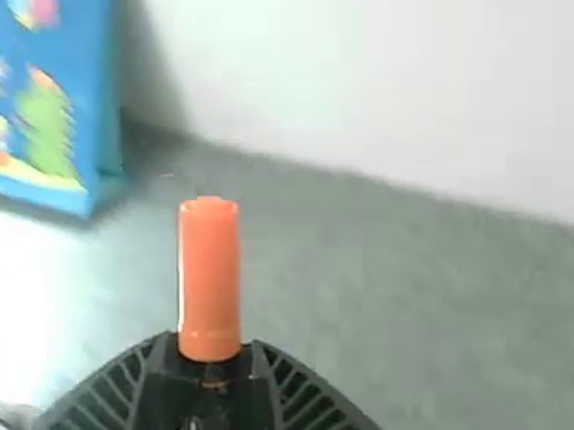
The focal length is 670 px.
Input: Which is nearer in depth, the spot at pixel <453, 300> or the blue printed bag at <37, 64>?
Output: spot at pixel <453, 300>
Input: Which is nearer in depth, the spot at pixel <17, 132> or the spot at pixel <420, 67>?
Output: spot at pixel <420, 67>
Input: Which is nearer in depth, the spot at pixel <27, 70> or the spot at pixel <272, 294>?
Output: spot at pixel <272, 294>
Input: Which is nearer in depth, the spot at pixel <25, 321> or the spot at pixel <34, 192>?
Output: spot at pixel <25, 321>
